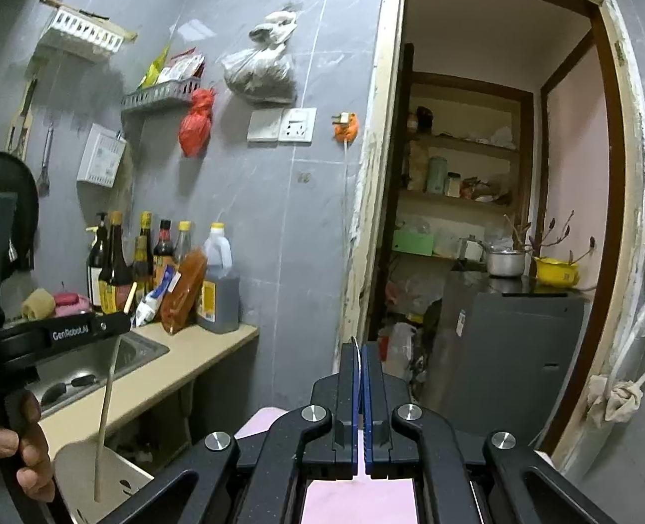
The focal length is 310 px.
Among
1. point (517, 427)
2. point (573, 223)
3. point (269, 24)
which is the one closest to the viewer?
point (269, 24)

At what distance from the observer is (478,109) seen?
1.715 metres

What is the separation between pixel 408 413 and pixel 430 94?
2196 mm

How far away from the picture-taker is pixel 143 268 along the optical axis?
2.424 feet

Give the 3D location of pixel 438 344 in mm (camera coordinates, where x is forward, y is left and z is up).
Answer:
(1356, -550, -395)

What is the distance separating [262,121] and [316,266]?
1.267ft

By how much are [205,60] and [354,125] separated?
0.548 m

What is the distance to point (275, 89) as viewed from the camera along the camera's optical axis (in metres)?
0.633

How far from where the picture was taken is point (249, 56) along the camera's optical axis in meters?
0.611

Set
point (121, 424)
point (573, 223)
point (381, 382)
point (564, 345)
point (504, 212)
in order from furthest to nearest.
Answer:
1. point (504, 212)
2. point (573, 223)
3. point (564, 345)
4. point (121, 424)
5. point (381, 382)

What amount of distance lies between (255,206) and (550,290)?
1106mm

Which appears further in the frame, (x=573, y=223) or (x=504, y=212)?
(x=504, y=212)

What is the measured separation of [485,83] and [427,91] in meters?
0.412

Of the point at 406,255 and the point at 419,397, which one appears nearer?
the point at 419,397

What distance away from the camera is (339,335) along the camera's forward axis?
2.335 feet

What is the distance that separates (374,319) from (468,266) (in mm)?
681

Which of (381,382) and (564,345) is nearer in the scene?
(381,382)

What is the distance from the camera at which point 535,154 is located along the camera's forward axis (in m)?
1.482

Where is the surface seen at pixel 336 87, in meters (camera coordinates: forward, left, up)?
(0.649, -0.025, 0.417)

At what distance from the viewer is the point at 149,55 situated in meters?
0.742

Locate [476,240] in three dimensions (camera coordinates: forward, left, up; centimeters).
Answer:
(179.4, -97.9, 14.7)

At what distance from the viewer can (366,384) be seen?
89 millimetres

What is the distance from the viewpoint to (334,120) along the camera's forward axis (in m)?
0.633
